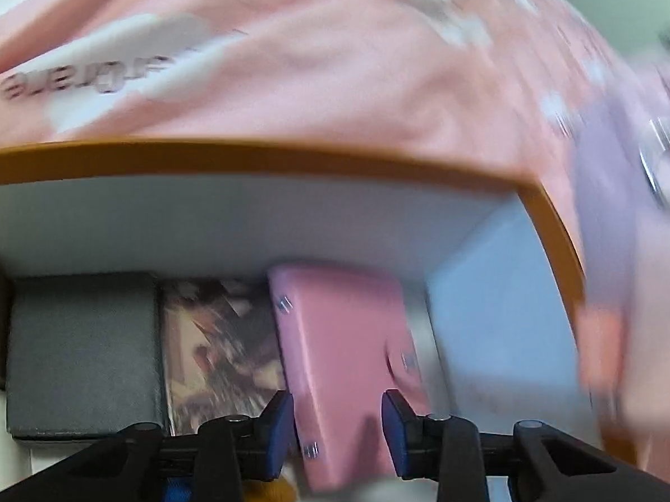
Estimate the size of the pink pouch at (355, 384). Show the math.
Actual size ≈ 10.6 cm
Opposite edges: (332, 267), (374, 476)
Size in pixels = √((374 − 332)² + (476 − 267)²) = 213 px
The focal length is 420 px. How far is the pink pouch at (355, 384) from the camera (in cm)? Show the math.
Depth = focal length × actual size / size in pixels = 420 × 10.6 / 213 = 20.9 cm
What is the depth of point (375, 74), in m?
0.265
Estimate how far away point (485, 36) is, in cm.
42.9
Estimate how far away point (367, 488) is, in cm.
19.9
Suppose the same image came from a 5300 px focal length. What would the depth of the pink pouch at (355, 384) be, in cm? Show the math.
Depth = focal length × actual size / size in pixels = 5300 × 10.6 / 213 = 263.8 cm
